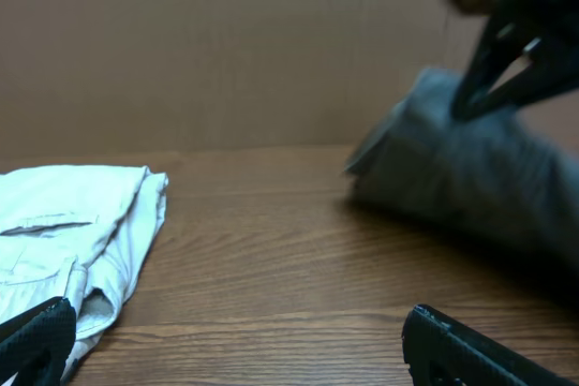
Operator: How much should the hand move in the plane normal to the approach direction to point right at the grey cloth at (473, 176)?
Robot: To line the gripper up with the grey cloth at (473, 176) in its own frame, it should move 20.4 centimetres right and 4.8 centimetres down.
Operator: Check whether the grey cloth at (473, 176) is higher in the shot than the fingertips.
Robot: Yes.
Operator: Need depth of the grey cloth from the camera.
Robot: About 30.6 centimetres from the camera.
